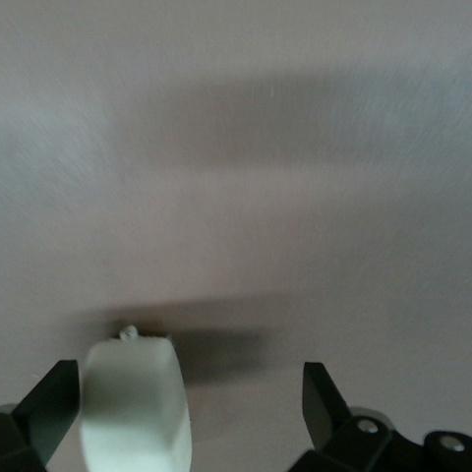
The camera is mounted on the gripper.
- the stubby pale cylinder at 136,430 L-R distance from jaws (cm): 1.8 left
